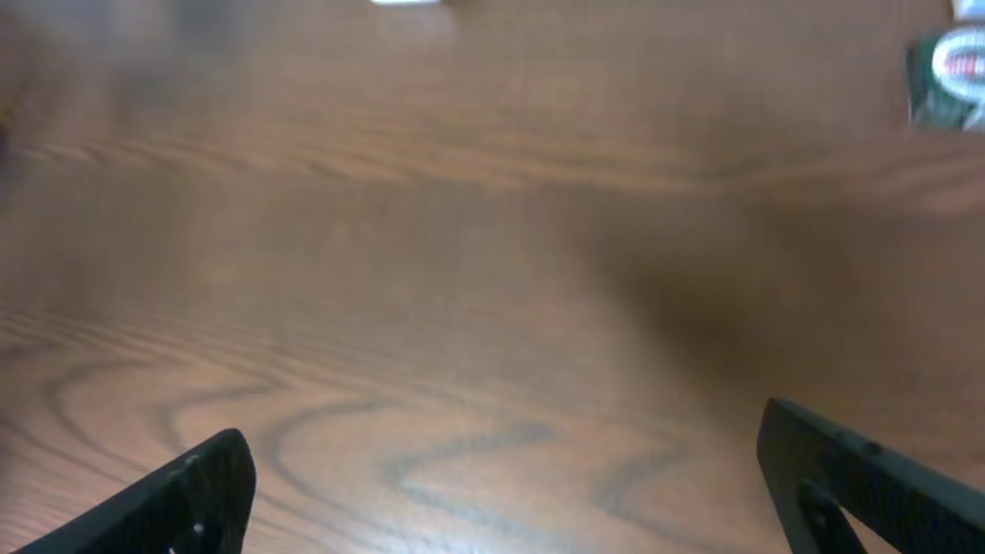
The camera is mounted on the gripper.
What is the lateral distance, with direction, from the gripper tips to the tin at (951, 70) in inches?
Close to 12 inches to the right.

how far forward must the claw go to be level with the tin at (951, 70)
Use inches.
The tin at (951, 70) is 12 inches ahead.

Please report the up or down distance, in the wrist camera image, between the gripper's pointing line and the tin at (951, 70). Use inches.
About 2 inches up.

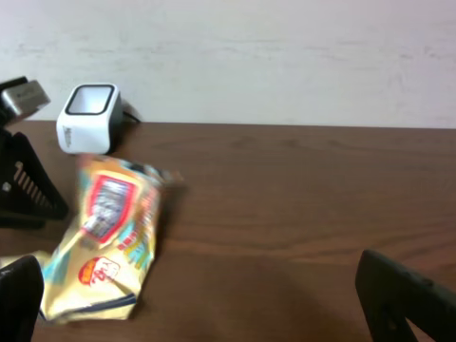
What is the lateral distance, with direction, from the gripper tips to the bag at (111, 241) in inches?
Close to 3 inches to the left.

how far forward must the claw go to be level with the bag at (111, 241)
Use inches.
The bag at (111, 241) is 6 inches ahead.

